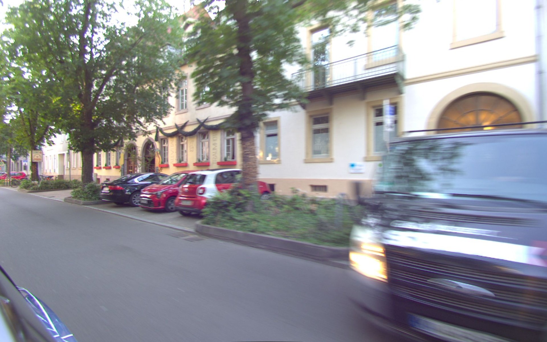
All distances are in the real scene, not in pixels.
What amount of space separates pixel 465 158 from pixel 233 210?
5.12m

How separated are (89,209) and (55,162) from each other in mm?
35542

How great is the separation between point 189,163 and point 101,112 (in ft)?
21.1

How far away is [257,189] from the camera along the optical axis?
7.27 m

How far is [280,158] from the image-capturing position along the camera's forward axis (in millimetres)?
13990

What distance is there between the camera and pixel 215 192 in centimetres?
724

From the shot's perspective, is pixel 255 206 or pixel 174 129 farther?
pixel 174 129

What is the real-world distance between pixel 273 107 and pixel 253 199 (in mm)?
2274

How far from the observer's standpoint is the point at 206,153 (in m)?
18.3

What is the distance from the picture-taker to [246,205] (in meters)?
7.24

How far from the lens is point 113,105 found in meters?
12.9

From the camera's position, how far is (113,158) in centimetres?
2697

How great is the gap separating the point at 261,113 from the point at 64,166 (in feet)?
140

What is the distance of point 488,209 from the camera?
2.30m

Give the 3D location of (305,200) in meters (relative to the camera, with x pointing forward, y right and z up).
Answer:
(9.94, 1.28, -1.04)

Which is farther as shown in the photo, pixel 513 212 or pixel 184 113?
pixel 184 113

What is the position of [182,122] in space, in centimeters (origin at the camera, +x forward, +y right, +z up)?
(1950, -592, 315)

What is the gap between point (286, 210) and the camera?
829 cm

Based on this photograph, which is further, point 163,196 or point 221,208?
point 163,196

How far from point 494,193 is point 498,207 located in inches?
8.0

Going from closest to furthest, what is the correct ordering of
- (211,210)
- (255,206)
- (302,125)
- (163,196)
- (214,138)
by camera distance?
(255,206)
(211,210)
(163,196)
(302,125)
(214,138)

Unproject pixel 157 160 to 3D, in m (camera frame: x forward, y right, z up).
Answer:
(21.41, -8.38, 0.70)

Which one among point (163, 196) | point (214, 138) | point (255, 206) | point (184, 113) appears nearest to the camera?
point (255, 206)
